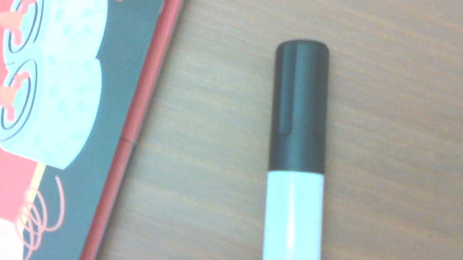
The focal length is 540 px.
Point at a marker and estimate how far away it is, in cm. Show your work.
Position in the image: (295, 177)
Edge pixels: (267, 199), (323, 202)
Size in pixels = √((323 - 267)² + (202 - 199)²) = 56 px
Actual size ≈ 1.4 cm
Depth = focal length · actual size / size in pixels = 540 · 1.4 / 56 = 13.5 cm
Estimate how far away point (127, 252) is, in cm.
14.8
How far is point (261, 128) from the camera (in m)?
0.150
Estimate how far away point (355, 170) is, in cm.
15.0
